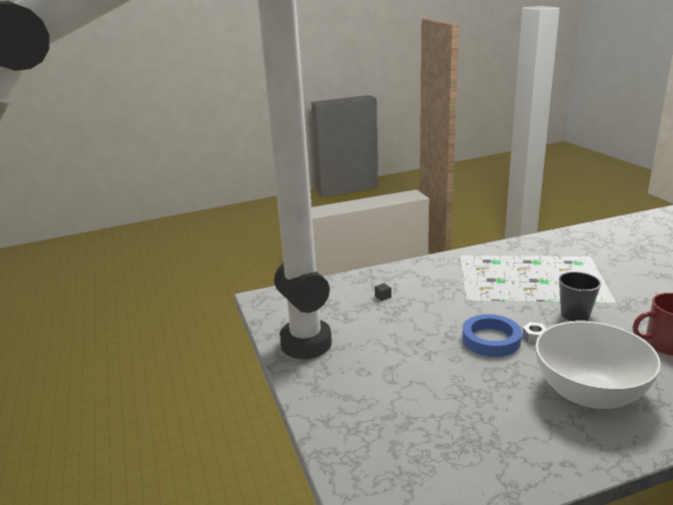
far object the mug @ (671, 327) vs pixel (213, 398) ... pixel (213, 398)
pixel (329, 307) distance from lens ... 1.29 m
pixel (279, 17) vs pixel (23, 501) farther ... pixel (23, 501)
nearer to lens (pixel (322, 244) / pixel (310, 289)) ... pixel (310, 289)
sensor-to-pixel (72, 408) distance ... 2.24 m
